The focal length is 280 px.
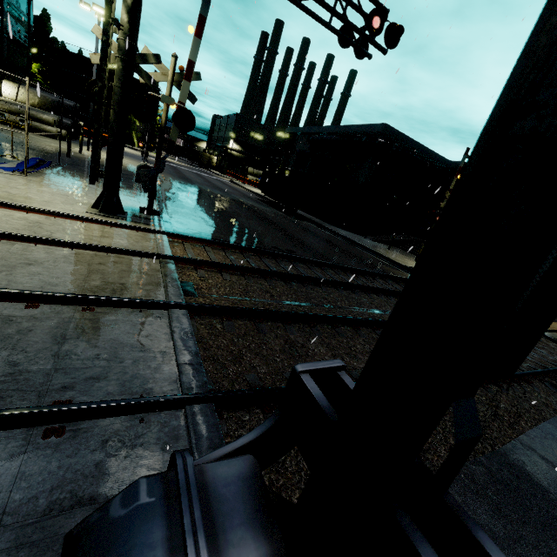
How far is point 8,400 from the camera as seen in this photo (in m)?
2.53

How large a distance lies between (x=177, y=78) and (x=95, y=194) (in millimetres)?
5126

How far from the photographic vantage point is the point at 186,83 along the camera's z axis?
930 cm

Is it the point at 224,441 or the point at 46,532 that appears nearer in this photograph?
the point at 46,532

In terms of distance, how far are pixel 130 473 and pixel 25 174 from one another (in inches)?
470

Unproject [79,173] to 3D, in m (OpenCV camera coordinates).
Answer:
(-9.52, -5.02, 13.34)

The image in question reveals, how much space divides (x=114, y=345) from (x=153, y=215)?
779cm

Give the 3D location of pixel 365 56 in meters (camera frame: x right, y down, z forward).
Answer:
(3.25, -8.27, 10.35)

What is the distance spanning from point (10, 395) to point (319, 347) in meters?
4.35

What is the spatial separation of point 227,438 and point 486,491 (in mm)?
3477

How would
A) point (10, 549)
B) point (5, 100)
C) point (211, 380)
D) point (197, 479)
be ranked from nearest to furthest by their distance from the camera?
point (197, 479) < point (10, 549) < point (211, 380) < point (5, 100)

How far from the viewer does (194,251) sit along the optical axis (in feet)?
27.7

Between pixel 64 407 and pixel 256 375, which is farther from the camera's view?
pixel 256 375

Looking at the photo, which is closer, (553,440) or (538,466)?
(538,466)

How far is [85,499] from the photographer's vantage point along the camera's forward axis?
2.04m

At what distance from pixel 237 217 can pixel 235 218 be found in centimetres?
54

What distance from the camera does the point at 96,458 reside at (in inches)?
91.2

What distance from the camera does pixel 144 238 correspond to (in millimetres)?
7648

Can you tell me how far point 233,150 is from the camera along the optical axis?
7219 cm

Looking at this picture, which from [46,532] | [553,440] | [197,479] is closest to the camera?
[197,479]

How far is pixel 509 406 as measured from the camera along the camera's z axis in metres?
5.71

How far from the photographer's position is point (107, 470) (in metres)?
2.26

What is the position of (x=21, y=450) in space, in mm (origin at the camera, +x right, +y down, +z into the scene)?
(-2034, 1360, 2203)
